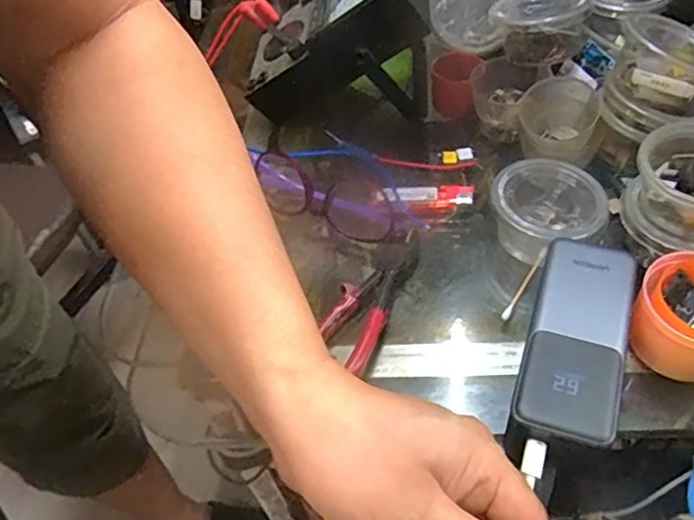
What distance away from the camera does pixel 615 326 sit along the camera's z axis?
33.6 cm

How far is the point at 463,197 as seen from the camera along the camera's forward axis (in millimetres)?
467

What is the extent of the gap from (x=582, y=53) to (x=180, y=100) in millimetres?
332

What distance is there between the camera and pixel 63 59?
336 mm

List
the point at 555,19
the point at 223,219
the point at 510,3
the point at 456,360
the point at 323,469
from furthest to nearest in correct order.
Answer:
1. the point at 510,3
2. the point at 555,19
3. the point at 456,360
4. the point at 223,219
5. the point at 323,469

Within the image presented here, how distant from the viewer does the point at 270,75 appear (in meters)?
0.52

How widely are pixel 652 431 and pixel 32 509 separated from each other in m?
1.10

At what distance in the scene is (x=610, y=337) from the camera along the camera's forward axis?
331mm

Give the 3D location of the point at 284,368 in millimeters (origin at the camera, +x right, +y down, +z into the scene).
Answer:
(-28, 50, 292)

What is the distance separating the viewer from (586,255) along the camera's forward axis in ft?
1.21

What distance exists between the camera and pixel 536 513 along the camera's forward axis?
0.28 meters

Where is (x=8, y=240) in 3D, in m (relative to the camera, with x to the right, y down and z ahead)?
(-0.330, -0.020, 0.652)

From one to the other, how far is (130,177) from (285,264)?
8.9 centimetres

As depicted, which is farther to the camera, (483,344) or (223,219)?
(483,344)

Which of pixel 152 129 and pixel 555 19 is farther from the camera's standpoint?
pixel 555 19

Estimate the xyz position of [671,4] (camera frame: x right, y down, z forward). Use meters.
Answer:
(0.263, -0.207, 0.471)

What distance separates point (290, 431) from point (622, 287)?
8.20 inches

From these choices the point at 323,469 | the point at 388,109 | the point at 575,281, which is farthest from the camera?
the point at 388,109

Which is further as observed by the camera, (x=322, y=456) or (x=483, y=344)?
(x=483, y=344)

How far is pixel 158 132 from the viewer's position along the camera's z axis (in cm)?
32.5

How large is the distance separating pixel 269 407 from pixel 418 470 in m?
0.07

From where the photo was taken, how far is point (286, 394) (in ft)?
0.94
